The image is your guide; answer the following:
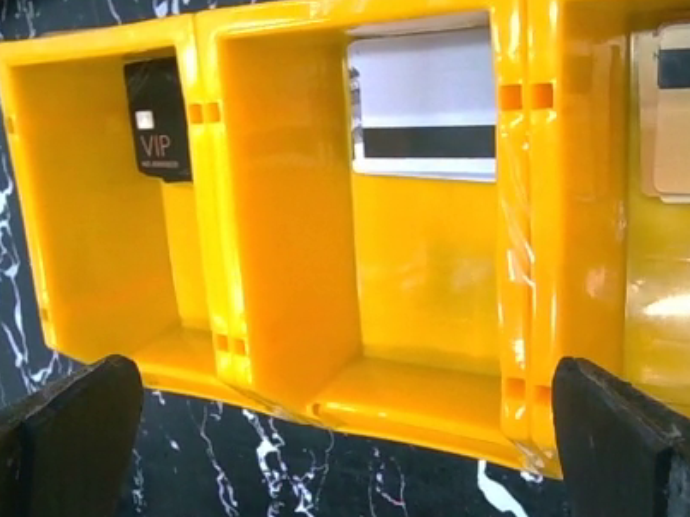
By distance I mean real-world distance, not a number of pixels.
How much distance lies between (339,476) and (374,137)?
18.0 centimetres

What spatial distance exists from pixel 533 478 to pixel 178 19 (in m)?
0.24

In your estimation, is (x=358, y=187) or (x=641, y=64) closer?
(x=641, y=64)

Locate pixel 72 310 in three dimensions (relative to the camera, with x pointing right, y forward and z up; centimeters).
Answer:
(-13.0, 35.9, -2.5)

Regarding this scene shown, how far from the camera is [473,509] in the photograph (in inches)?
13.51

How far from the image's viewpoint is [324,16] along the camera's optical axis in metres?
0.23

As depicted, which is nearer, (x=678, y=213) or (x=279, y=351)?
(x=678, y=213)

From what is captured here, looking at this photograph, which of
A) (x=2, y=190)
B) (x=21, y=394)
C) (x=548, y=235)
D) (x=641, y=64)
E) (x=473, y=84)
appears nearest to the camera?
(x=548, y=235)

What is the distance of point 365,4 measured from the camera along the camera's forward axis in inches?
8.83

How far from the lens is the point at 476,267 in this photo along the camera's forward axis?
0.31 meters

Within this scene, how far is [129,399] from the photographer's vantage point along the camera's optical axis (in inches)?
5.74

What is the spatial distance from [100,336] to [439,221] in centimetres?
18.1

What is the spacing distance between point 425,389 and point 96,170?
0.627 feet

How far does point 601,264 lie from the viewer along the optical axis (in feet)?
0.80

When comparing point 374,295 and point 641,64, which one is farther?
point 374,295

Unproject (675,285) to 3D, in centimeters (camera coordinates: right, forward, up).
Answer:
(12.1, 26.6, -1.0)

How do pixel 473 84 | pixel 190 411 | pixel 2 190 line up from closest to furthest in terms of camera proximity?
pixel 473 84
pixel 190 411
pixel 2 190

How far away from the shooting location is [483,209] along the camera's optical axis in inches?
11.82

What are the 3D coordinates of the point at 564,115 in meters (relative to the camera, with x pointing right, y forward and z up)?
(0.060, 0.202, 0.039)

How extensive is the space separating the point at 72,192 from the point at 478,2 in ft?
0.74

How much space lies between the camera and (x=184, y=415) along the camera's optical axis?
1.446 feet

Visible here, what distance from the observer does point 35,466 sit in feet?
0.34

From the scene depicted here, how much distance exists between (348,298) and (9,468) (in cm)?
24.5
